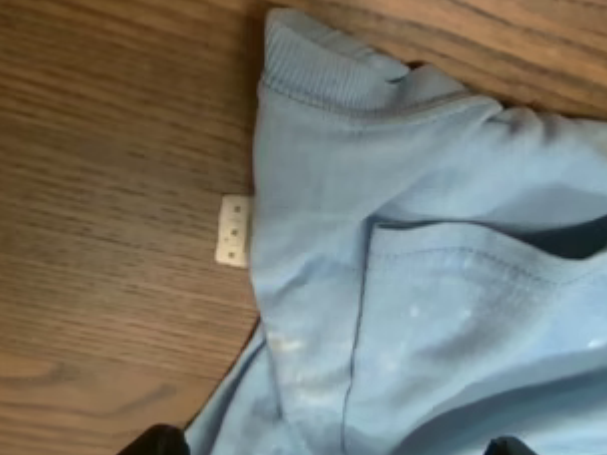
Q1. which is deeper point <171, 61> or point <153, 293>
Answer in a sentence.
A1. The more distant is point <153, 293>.

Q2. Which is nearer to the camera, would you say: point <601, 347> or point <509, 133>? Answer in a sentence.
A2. That's point <509, 133>.

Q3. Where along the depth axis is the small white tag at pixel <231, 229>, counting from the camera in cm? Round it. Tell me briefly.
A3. Close to 22 centimetres.

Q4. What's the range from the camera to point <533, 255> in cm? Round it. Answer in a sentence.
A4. That's 21 centimetres.

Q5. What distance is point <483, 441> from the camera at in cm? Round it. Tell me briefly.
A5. Estimated at 24 centimetres.

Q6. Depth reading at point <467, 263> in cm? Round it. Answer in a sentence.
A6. It's 22 centimetres away.

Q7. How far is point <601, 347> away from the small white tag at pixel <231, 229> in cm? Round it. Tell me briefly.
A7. ~14 centimetres

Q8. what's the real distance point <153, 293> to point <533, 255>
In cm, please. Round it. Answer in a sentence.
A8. They're about 13 centimetres apart.

